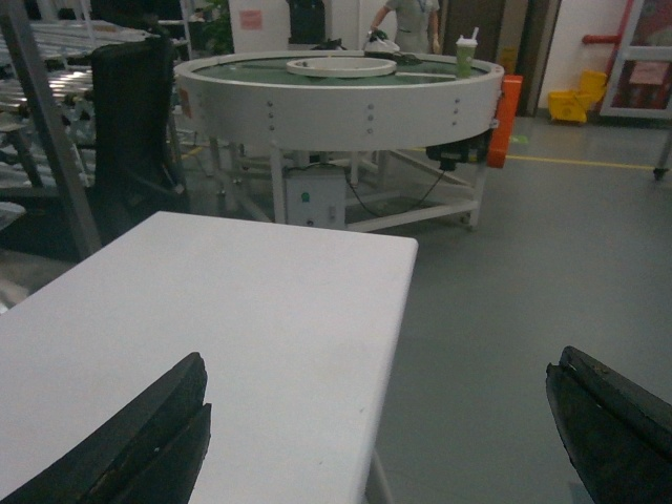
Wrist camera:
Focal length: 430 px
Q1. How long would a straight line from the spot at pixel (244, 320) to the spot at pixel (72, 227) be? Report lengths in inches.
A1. around 30.4 in

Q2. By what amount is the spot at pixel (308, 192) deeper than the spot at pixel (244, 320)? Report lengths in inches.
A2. around 50.5 in

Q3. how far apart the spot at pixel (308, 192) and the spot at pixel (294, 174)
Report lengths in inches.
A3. around 3.7 in

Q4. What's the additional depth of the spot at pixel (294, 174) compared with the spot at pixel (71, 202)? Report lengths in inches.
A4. around 30.9 in

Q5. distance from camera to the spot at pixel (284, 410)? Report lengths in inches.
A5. around 16.0 in

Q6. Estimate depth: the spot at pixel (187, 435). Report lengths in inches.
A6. around 3.5 in

